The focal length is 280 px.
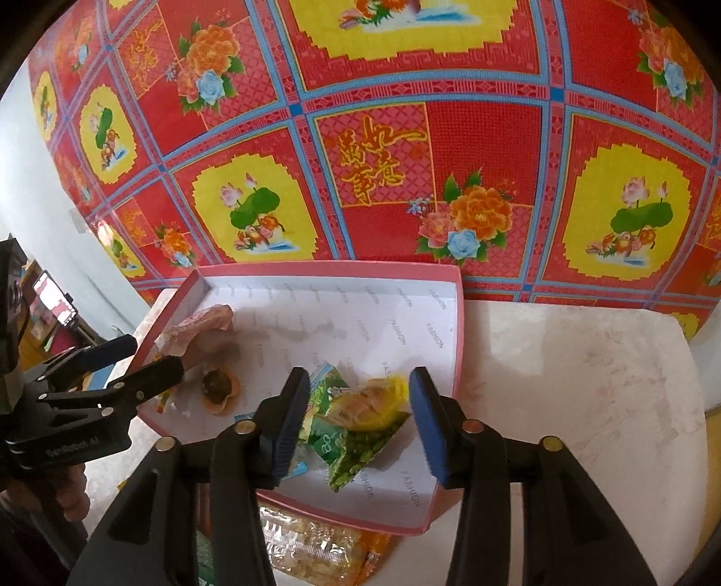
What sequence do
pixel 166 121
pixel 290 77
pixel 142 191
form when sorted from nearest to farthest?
pixel 290 77 < pixel 166 121 < pixel 142 191

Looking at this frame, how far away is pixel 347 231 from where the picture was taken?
0.653 ft

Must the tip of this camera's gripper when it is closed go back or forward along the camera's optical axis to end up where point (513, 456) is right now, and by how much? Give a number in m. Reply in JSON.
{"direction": "back", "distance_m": 0.066}

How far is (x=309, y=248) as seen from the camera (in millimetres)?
221

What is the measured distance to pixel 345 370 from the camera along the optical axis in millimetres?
188

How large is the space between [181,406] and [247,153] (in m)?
0.211

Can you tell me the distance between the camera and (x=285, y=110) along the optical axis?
134 millimetres

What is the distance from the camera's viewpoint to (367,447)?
0.125 metres

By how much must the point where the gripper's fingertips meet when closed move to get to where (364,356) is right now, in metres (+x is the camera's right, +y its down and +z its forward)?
(0.001, 0.002, 0.064)

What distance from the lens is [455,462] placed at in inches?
2.57

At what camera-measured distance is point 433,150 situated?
13.7 cm

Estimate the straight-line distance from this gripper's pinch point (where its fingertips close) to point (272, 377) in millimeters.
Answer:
98

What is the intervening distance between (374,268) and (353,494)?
0.160 m

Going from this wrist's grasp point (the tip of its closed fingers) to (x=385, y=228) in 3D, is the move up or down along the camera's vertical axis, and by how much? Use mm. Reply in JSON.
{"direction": "up", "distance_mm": 88}

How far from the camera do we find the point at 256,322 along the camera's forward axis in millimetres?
239

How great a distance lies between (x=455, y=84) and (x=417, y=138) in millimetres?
40

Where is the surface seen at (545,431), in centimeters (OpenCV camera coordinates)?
(11.1, 7.9, 12.8)

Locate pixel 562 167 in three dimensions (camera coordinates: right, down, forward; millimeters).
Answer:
(116, -78, 115)

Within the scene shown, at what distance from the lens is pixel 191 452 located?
6.4cm

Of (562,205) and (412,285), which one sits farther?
(412,285)

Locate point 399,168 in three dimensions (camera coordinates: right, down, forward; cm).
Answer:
(2.3, -8.0, 15.2)

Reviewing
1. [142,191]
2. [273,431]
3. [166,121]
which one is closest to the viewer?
[273,431]

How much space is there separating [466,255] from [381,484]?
161 mm

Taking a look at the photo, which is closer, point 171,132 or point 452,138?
point 452,138

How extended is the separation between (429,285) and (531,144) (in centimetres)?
12.7

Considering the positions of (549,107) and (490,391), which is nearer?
(549,107)

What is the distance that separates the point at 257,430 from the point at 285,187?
0.162m
